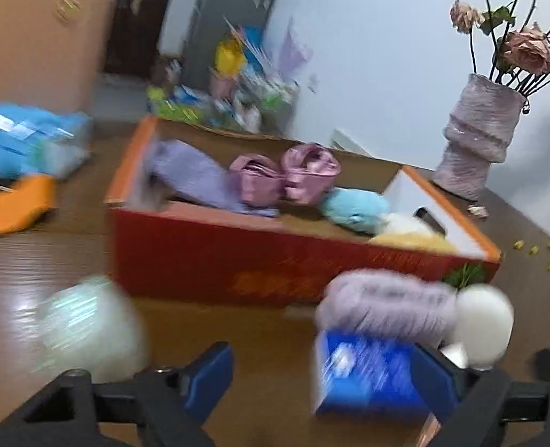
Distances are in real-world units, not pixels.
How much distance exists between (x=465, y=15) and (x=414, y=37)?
0.70 meters

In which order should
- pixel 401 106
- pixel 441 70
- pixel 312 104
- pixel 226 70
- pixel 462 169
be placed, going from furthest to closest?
pixel 226 70
pixel 312 104
pixel 401 106
pixel 441 70
pixel 462 169

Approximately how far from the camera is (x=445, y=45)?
1102 mm

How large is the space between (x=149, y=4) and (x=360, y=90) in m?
3.58

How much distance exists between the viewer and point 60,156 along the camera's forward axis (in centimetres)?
38.4

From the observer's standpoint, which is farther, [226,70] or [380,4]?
[226,70]

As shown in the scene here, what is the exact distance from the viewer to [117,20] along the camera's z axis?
389.7 centimetres

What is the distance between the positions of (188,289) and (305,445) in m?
0.14

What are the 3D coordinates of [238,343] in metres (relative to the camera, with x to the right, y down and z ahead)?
(-0.026, 0.081, 0.263)

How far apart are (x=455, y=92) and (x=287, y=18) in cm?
177.8

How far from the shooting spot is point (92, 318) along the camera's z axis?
183 millimetres

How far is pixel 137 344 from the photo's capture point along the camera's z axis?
7.64 inches

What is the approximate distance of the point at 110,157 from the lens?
0.48 metres

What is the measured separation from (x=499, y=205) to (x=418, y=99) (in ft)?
1.89

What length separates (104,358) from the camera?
18.1cm

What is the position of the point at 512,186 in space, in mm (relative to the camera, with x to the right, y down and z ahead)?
(568, -98, 838)

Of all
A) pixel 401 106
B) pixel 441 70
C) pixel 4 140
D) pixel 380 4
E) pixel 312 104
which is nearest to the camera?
pixel 4 140

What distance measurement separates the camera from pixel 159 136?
1.419ft

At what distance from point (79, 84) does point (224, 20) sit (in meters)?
2.69

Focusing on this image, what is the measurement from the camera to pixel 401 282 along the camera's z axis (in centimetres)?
27.3

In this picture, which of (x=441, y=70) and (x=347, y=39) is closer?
(x=441, y=70)

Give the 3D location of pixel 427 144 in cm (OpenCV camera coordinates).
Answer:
(46.7, -25.2, 116.1)

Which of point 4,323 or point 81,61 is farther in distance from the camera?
point 81,61
